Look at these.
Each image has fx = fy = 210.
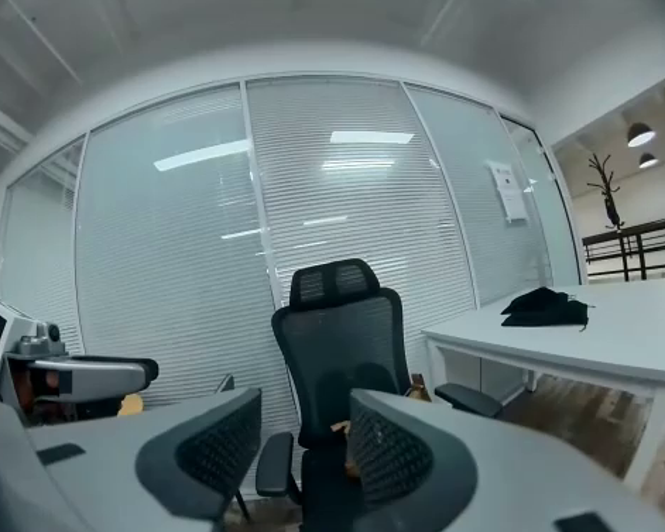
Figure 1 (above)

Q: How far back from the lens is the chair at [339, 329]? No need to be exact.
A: 820 mm
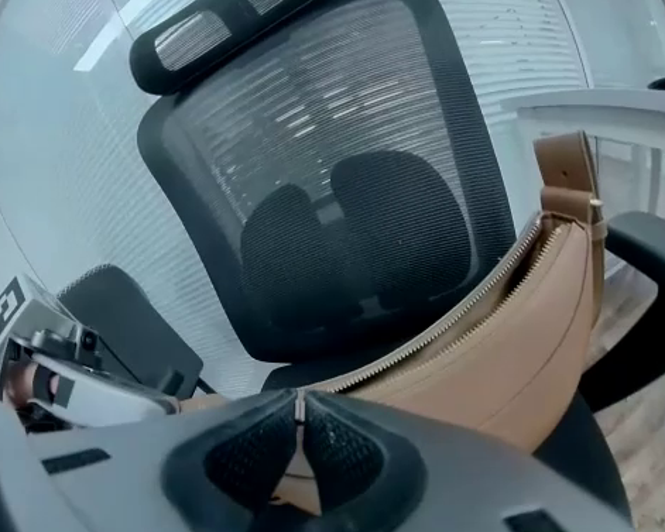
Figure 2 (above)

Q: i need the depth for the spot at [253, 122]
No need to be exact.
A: 262 mm
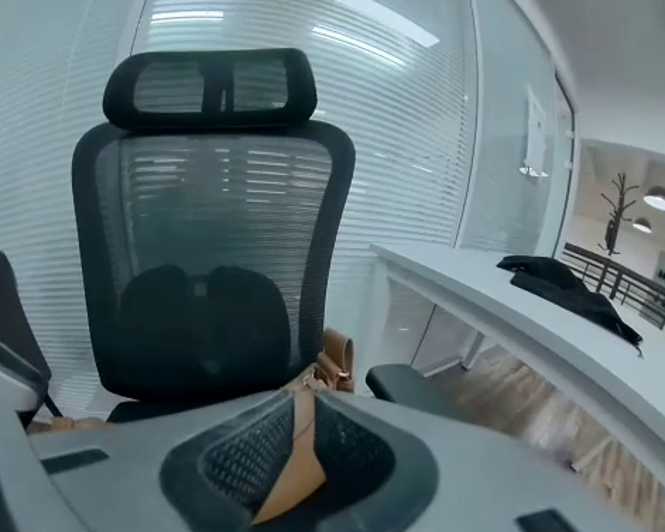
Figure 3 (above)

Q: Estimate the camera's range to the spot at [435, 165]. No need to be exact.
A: 669 mm
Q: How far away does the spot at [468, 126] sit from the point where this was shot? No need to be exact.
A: 682 mm
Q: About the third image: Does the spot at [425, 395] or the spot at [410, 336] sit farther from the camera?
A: the spot at [410, 336]
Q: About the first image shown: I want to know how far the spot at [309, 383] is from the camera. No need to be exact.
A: 725 mm
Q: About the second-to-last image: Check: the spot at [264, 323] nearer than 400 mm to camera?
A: yes
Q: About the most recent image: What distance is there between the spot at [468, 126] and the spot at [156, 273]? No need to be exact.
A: 1046 mm
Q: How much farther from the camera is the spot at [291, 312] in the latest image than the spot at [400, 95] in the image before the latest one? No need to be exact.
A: 137 mm
